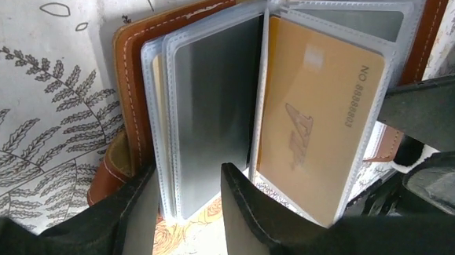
fingertip distance (the gold VIP card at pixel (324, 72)) (meters): 0.067
